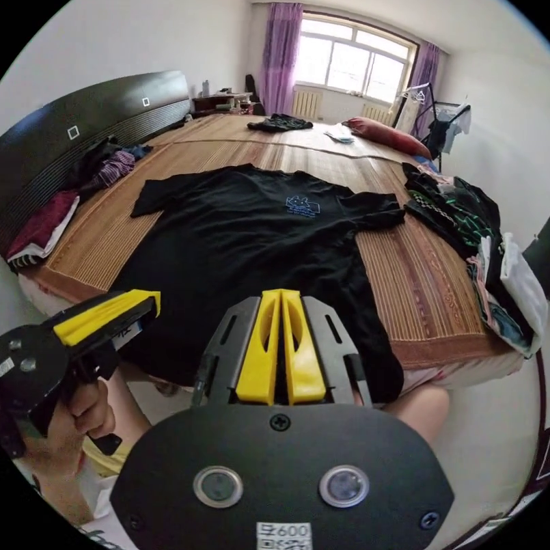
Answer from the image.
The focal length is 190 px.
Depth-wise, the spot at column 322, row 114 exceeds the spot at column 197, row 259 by 3084 mm.
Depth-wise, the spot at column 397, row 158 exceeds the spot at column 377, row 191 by 310 mm.
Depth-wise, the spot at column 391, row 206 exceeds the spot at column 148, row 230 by 111 mm.
